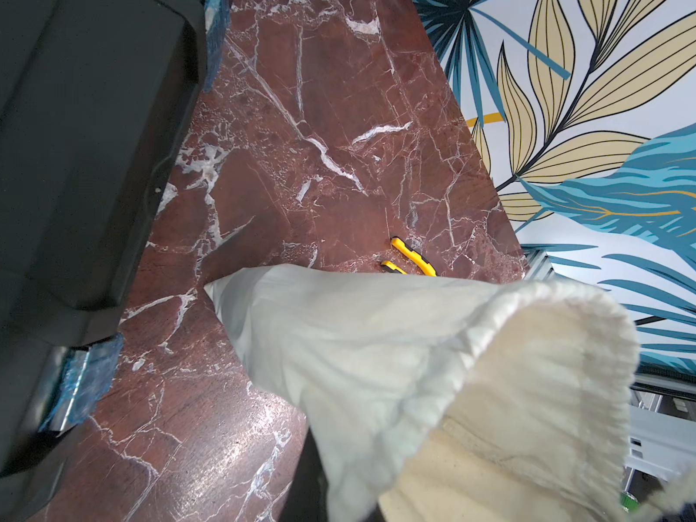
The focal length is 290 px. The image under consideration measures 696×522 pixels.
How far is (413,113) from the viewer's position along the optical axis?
49.7 cm

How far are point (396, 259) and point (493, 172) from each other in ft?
1.143

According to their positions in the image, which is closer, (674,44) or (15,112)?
(15,112)

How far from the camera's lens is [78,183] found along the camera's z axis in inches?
5.23

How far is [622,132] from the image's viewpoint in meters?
0.469

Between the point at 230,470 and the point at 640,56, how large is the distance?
709mm

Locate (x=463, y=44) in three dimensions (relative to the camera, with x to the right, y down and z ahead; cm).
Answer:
(21.0, -37.2, 54.8)

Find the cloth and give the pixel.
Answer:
(363, 352)

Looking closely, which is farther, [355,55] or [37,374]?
[355,55]

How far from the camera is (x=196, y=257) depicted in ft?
1.027

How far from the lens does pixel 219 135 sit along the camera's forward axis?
0.334m

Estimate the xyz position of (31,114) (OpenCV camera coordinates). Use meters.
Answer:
(-0.144, -0.063, 0.123)

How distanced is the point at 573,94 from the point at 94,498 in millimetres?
777

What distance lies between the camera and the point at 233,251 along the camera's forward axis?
0.334 metres

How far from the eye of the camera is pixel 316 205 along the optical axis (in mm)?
394

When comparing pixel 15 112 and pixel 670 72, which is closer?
pixel 15 112

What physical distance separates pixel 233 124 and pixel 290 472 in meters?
0.400

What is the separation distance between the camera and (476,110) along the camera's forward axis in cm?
59.6
